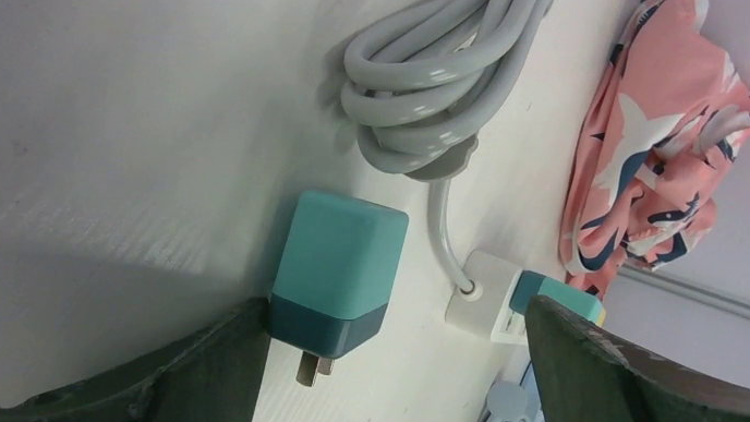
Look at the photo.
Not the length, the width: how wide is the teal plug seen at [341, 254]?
approximately 3.8 cm
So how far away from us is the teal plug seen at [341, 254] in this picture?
approximately 13.8 cm
